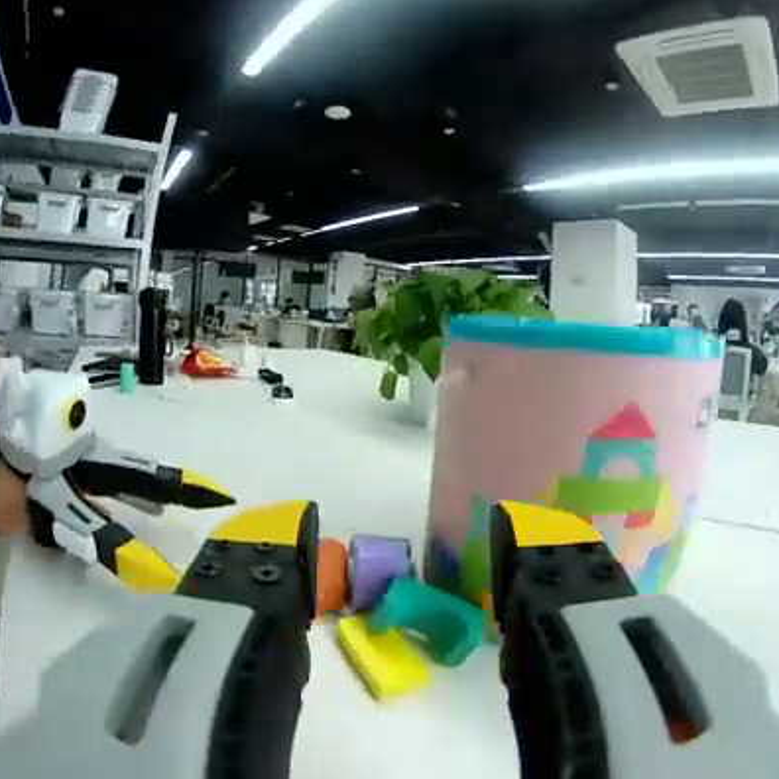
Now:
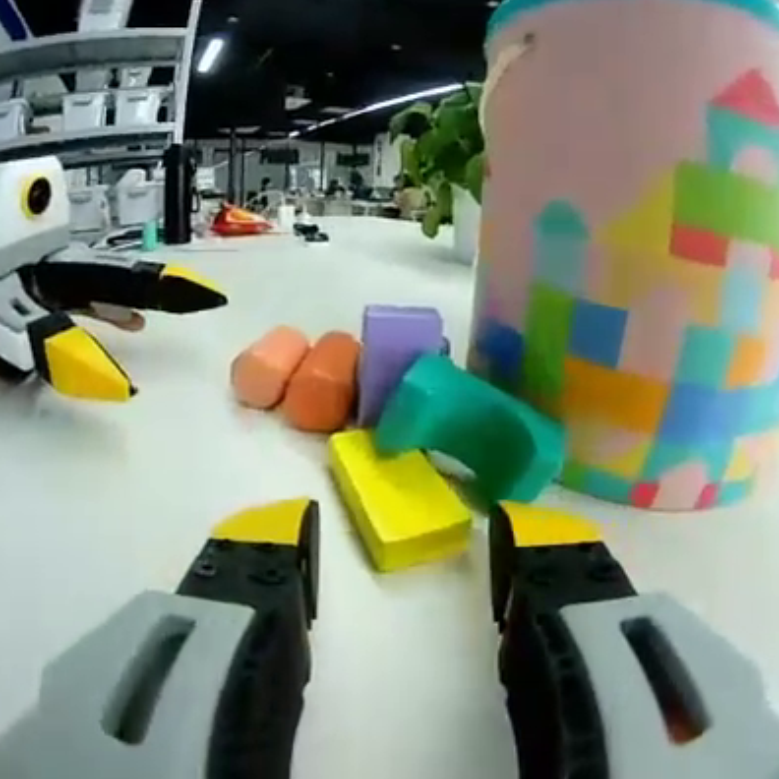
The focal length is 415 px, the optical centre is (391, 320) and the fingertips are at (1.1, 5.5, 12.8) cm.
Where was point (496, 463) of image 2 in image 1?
[445, 638]
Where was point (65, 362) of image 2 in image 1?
[131, 567]
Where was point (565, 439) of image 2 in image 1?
[490, 622]
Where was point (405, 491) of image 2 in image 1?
[389, 656]
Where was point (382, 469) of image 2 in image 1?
[374, 641]
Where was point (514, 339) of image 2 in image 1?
[455, 562]
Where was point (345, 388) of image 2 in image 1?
[340, 586]
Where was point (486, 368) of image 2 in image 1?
[436, 576]
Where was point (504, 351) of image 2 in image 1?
[448, 566]
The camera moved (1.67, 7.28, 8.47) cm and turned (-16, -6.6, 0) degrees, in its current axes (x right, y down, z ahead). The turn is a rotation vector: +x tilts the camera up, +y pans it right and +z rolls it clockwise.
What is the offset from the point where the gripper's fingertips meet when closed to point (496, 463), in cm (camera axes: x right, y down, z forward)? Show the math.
Match in image 1: (445, 638)
Lens distortion: too large to triangulate
Depth ~ 13.4 cm
Right of the camera ~ 3.6 cm
Down from the camera ~ 4.9 cm
From the fingertips = (right, down, depth) - fingertips = (3.6, 4.9, 13.4) - (1.1, 5.5, 12.8) = (2.5, -0.6, 0.6) cm
Is that point where the fingertips would close? maybe
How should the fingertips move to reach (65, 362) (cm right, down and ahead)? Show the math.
Match in image 1: (131, 567)
Lens distortion: large, but it mostly cancels out here
Corrected for the turn = (131, 567) rotated by (16, 6.6, 0) degrees = (217, 420)
Shift in x = 217 - 65 = 152 px
Pixels from centre = 217 - 391 = -174 px
Depth = (focal length * move right - pixels from centre * move ahead) / shift = (415 * 1.67 - (-174) * 8.47) / 152 = (693.05 - (-1473.78)) / 152 = 2166.83 / 152 = 14.3 cm
Right of the camera ~ -14.6 cm
Down from the camera ~ 1.9 cm
From the fingertips = (right, down, depth) - fingertips = (-14.6, 1.9, 14.3) - (1.1, 5.5, 12.8) = (-15.7, -3.6, 1.5) cm
Is that point where the fingertips would close? no
